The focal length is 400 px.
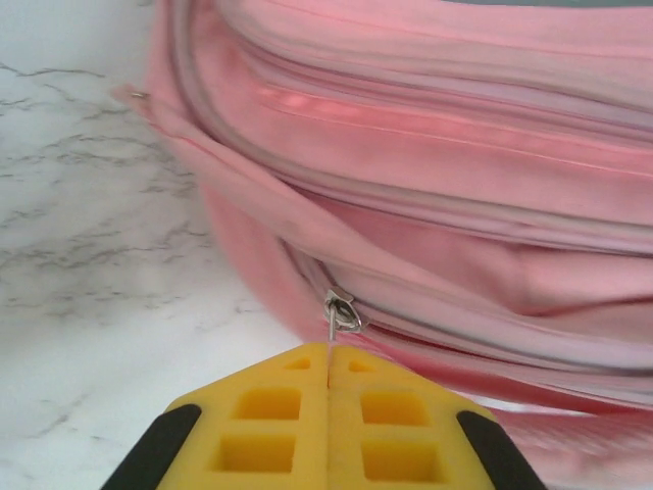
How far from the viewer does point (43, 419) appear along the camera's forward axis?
16.4cm

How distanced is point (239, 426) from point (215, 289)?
5.48 inches

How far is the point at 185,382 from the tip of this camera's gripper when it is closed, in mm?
113

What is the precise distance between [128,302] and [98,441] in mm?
59

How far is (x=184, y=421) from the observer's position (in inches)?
2.42

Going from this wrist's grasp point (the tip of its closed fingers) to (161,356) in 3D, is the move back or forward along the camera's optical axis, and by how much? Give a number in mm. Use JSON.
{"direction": "forward", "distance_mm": 88}

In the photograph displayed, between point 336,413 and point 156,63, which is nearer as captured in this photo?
point 336,413

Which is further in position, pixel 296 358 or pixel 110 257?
pixel 110 257

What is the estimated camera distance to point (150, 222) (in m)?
0.19

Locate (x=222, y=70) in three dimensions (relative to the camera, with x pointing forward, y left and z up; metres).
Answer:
(0.181, 0.046, 0.079)

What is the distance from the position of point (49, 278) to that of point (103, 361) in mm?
44

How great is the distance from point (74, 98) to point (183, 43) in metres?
0.06

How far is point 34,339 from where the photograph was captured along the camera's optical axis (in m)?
0.17

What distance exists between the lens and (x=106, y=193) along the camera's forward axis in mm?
190

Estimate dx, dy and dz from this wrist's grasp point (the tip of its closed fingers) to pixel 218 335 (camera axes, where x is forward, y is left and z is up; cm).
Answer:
(9.6, 5.1, -0.8)

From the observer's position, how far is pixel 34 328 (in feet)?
0.56

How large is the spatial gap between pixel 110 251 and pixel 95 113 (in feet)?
0.23

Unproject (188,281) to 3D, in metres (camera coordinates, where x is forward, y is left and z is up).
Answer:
(0.191, 0.065, -0.017)

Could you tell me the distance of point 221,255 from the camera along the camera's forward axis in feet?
0.65

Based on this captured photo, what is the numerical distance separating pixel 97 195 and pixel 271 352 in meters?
0.11

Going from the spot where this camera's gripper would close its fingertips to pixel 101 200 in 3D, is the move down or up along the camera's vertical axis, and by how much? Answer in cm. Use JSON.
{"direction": "up", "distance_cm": 5.6}

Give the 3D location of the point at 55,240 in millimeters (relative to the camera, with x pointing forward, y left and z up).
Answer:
(180, 121, 2)

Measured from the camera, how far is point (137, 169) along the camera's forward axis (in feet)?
0.64

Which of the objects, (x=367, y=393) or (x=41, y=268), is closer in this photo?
(x=367, y=393)

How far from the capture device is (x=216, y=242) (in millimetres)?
198
